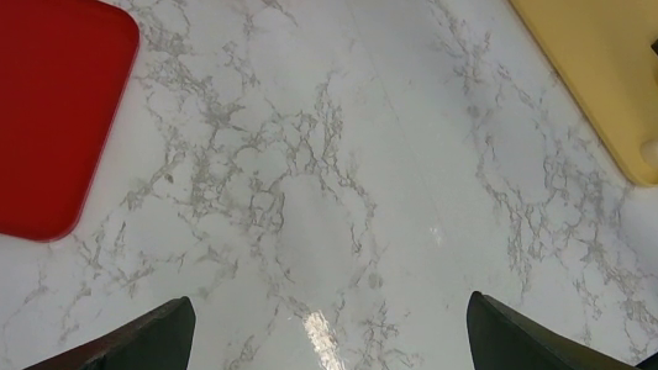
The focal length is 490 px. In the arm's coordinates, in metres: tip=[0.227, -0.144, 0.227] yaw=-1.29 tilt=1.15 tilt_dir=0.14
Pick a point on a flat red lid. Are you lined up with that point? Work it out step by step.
Flat red lid: pixel (5, 99)
Where the gripper would land, going straight down: (245, 344)
Error right in the image ~ -0.173 m
Error up in the image ~ 0.164 m
Image right, in the arm's axes = (cos(yaw), sin(yaw)) = (cos(-1.29), sin(-1.29)) = (0.277, -0.961)
Image up, in the arm's axes = (-sin(yaw), cos(yaw)) = (0.961, 0.277)
Move = error right * image right + error up * image up = -0.173 * (0.277, -0.961) + 0.164 * (0.961, 0.277) = (0.110, 0.212) m
Target = tip + move = (0.227, -0.144) + (0.110, 0.212) = (0.337, 0.068) m
Length of the move = sqrt(0.110**2 + 0.212**2) = 0.239 m
Lined up (within 0.02 m)? 0.239 >= 0.02, so no
